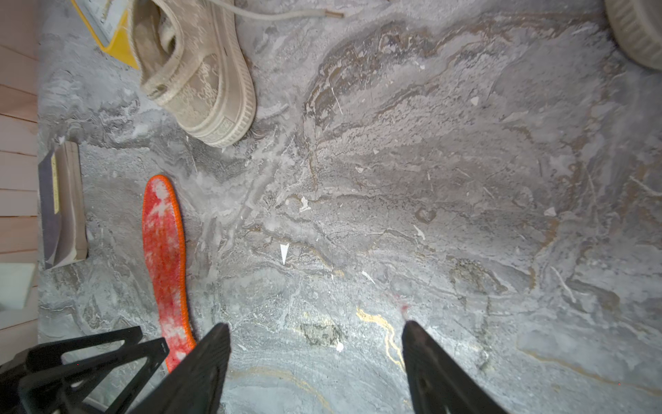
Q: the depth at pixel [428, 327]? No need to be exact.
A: 0.18 meters.
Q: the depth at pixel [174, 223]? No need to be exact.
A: 0.28 meters.
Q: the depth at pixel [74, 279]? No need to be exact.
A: 0.39 meters.
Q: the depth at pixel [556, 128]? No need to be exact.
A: 0.15 meters.
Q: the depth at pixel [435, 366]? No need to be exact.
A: 0.07 meters.
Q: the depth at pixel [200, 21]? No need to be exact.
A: 0.21 meters.
